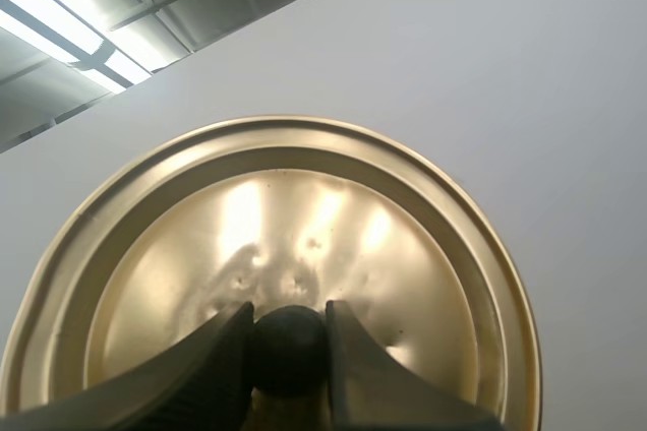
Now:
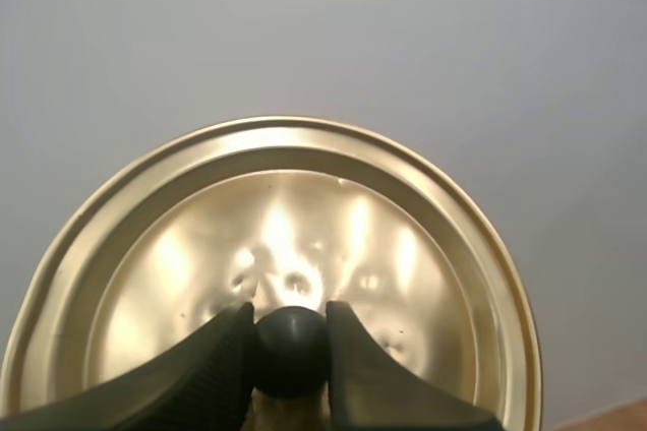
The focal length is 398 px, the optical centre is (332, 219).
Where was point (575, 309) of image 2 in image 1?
out of view
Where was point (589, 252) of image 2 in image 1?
out of view
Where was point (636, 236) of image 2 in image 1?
out of view
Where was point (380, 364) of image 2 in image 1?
on the gripper
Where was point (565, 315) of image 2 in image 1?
out of view
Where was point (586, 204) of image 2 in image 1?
out of view
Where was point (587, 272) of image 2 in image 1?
out of view
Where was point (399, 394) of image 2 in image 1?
on the gripper
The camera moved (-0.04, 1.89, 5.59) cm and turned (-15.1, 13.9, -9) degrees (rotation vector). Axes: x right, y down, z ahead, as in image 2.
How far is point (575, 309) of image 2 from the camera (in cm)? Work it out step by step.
In image 1: out of view, so can't triangulate
Depth ≈ 46.0 cm
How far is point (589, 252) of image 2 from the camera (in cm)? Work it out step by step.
In image 1: out of view, so can't triangulate
Depth ≈ 44.0 cm
